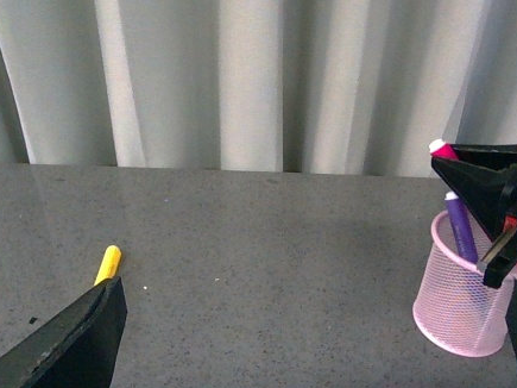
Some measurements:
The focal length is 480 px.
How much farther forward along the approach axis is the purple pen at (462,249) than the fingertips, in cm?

24.2 cm.

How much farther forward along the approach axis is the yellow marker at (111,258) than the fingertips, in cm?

30.3 cm.

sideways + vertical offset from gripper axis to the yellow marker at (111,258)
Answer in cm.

Left 16.6 cm; down 22.1 cm.

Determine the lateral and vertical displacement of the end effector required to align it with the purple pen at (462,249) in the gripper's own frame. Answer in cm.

Right 15.4 cm; down 16.5 cm.

